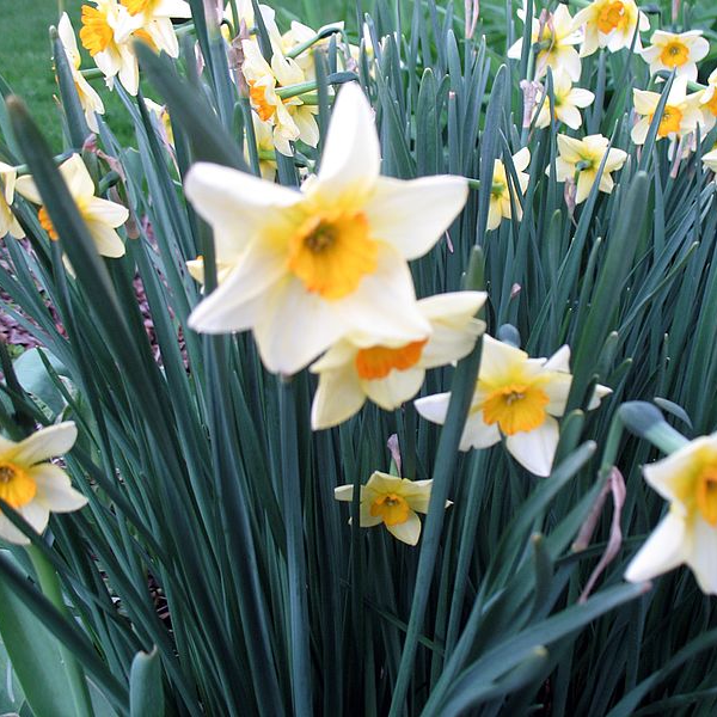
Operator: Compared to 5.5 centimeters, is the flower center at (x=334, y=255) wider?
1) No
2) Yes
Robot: 1
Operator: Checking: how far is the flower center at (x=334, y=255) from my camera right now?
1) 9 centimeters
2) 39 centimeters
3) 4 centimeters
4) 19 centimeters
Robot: 2
